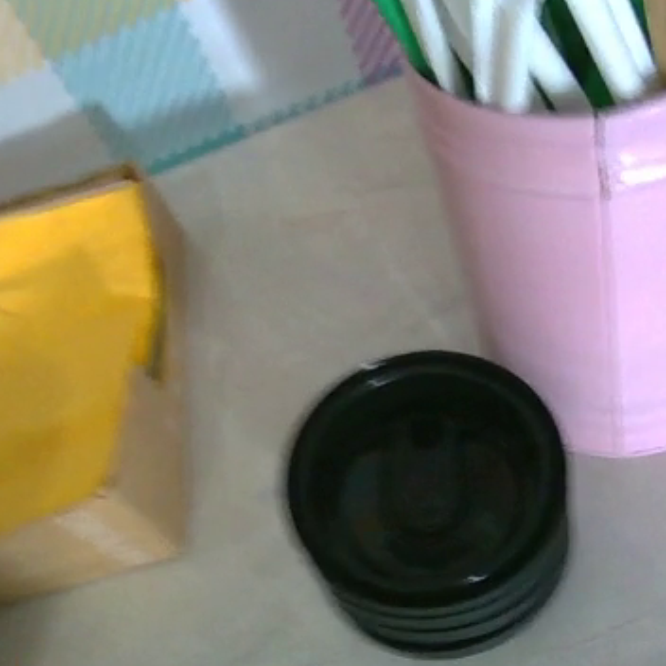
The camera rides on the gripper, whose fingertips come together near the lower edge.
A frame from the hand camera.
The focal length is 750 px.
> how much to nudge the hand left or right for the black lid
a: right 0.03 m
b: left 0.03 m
a
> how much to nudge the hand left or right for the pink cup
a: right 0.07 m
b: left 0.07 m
a
